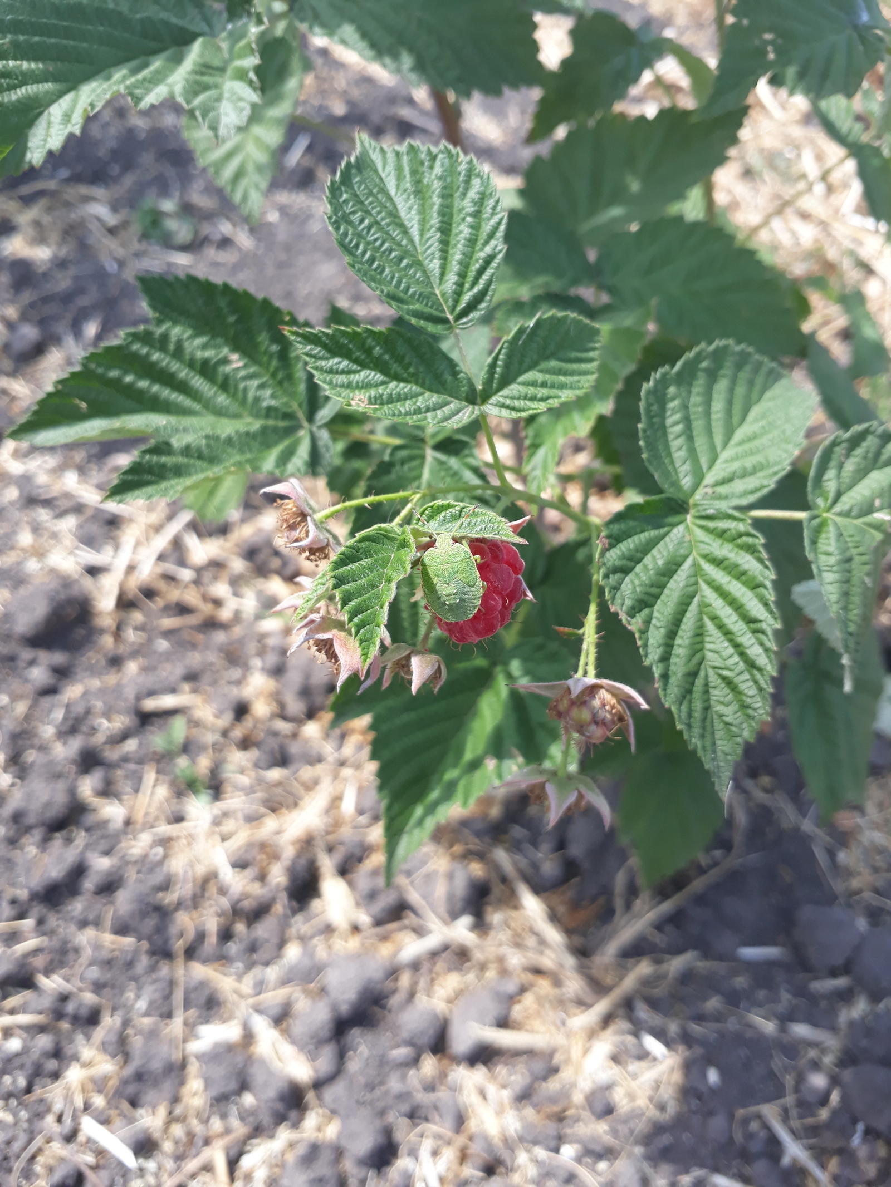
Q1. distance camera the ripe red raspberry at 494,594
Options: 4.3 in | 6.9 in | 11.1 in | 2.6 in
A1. 6.9 in

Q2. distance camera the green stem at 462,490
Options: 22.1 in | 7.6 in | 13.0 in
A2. 7.6 in

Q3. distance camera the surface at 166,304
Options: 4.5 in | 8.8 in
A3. 8.8 in

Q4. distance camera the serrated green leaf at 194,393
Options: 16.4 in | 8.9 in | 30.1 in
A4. 8.9 in

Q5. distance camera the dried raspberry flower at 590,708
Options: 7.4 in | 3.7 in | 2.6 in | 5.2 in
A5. 7.4 in

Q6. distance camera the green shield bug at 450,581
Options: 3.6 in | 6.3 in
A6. 6.3 in

